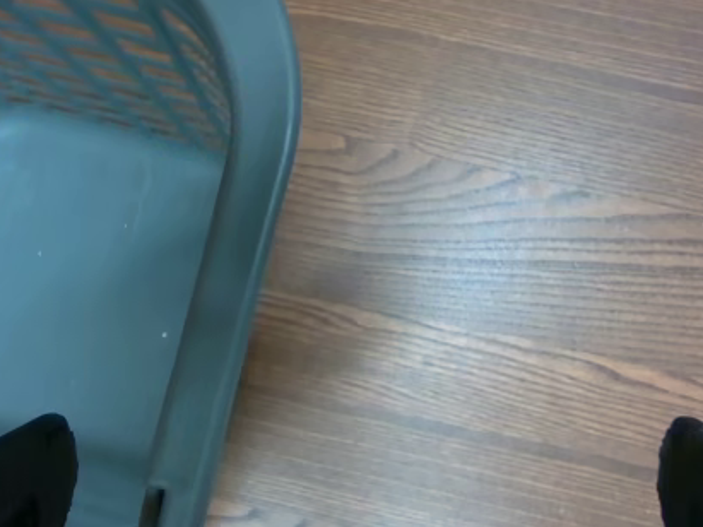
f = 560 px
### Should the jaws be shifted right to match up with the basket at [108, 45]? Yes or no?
no

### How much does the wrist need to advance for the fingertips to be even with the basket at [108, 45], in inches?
7.7 in

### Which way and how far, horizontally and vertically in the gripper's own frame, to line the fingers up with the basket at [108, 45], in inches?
4.5 in left and 1.8 in up

